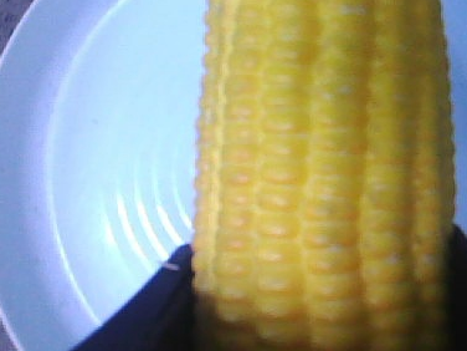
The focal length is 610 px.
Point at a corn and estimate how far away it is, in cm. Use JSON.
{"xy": [326, 184], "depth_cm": 8.7}
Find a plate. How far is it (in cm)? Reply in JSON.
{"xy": [86, 149], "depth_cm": 21.7}
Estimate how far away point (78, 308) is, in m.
0.21
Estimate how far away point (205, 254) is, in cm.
9.4
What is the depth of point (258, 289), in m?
0.09
